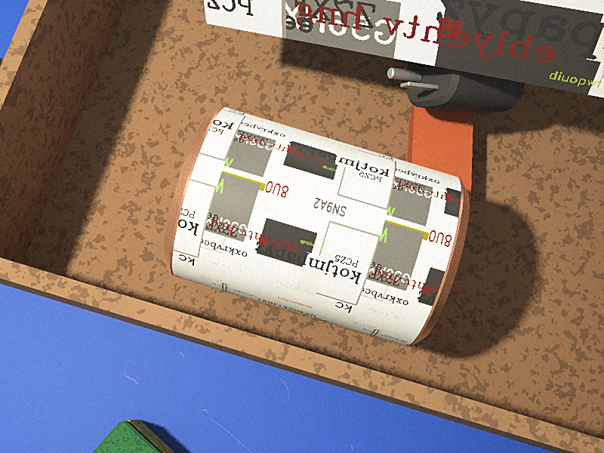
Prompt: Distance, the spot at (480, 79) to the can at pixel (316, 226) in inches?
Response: The distance is about 4.1 in.

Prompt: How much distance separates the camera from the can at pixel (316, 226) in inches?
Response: Depth: 10.1 in.

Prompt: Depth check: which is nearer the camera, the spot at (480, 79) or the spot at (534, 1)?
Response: The nearer one is the spot at (534, 1).

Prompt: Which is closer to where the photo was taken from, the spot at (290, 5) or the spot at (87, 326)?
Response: The spot at (290, 5).

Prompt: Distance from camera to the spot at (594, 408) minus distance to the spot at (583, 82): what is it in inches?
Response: 2.0 in farther.

